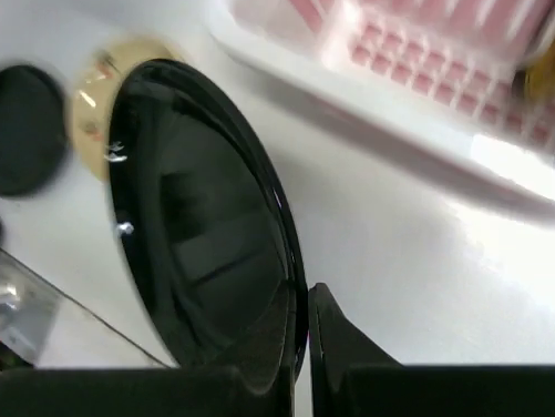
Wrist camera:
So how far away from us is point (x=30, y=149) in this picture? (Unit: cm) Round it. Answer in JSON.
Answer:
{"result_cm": 52}
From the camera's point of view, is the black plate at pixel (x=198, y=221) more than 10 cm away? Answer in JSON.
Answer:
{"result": true}
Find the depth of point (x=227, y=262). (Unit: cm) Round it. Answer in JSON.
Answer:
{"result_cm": 18}
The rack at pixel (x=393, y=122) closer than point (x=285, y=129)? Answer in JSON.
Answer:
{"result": true}
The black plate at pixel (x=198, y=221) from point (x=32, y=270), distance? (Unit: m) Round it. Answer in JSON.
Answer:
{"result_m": 0.42}
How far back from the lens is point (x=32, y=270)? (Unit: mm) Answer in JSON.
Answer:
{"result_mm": 517}
